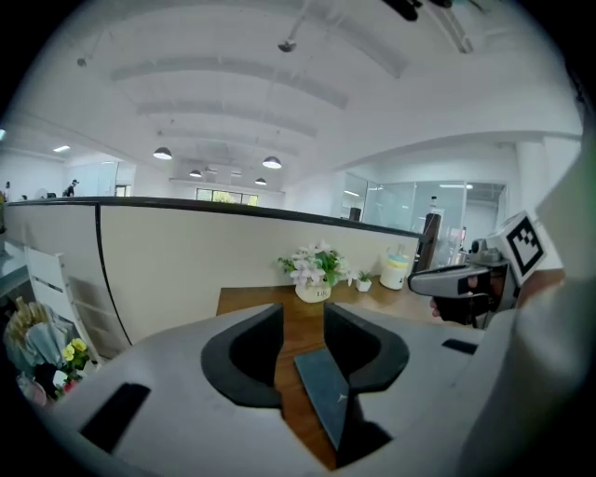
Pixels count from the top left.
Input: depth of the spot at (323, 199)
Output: 3.5 metres
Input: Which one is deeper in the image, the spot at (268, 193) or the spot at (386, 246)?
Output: the spot at (268, 193)
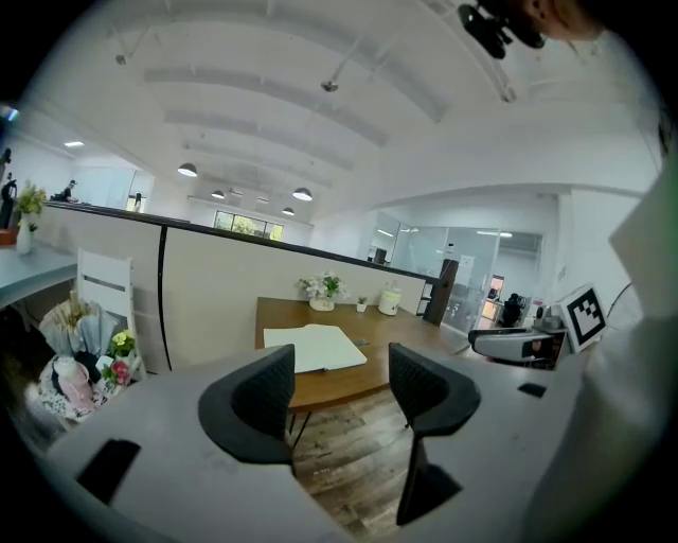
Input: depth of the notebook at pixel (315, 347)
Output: 0.5 metres
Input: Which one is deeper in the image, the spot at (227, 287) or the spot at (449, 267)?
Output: the spot at (449, 267)
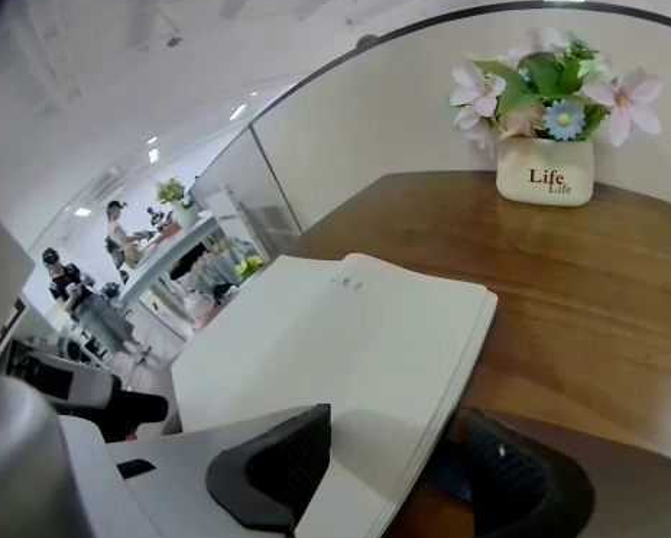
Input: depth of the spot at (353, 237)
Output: 0.3 metres
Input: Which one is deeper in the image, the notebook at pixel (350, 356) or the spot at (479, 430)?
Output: the notebook at pixel (350, 356)
